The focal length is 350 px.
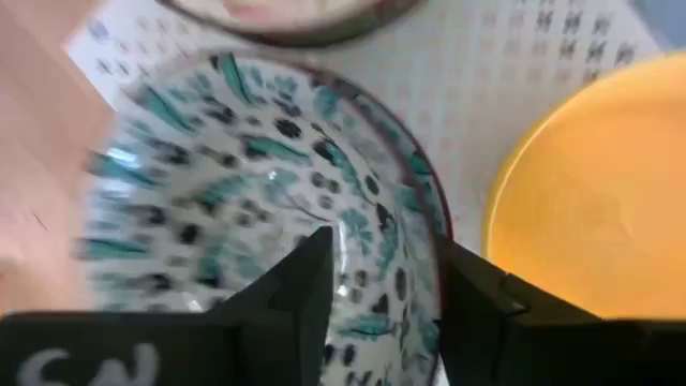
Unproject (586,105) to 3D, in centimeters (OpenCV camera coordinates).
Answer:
(9.8, -3.5, 13.9)

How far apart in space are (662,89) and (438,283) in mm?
128

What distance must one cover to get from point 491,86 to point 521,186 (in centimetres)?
4.4

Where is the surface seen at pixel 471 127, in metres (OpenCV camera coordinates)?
(0.055, -0.028, 0.148)

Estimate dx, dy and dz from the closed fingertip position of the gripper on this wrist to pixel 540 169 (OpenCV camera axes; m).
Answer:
(0.072, -0.028, 0.035)

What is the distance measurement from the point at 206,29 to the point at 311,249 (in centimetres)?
13.1

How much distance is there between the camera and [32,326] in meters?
0.034

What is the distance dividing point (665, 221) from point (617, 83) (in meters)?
0.059

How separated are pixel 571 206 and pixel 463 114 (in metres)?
0.059

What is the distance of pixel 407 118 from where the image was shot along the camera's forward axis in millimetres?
152

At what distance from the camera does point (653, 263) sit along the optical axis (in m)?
0.141

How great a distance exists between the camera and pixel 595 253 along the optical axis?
14.4 centimetres

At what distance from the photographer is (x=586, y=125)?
0.141 meters

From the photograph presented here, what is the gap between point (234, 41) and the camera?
0.162 m

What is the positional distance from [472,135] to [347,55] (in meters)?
0.065

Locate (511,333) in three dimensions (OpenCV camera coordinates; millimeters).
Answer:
(28, 24, 58)

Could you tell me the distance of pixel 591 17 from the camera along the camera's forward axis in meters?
0.140

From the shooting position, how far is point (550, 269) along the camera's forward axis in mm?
146

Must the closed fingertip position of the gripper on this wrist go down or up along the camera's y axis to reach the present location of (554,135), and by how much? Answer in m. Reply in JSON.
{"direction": "up", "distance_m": 0.042}

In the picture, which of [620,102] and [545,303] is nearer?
[545,303]

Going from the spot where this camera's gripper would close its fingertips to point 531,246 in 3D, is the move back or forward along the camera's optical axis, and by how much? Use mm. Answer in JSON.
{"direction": "forward", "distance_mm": 38}

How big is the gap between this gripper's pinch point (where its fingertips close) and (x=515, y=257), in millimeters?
74

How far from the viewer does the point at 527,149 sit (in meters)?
0.144

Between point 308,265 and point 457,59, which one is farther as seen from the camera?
point 457,59

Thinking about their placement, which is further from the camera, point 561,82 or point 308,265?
point 561,82
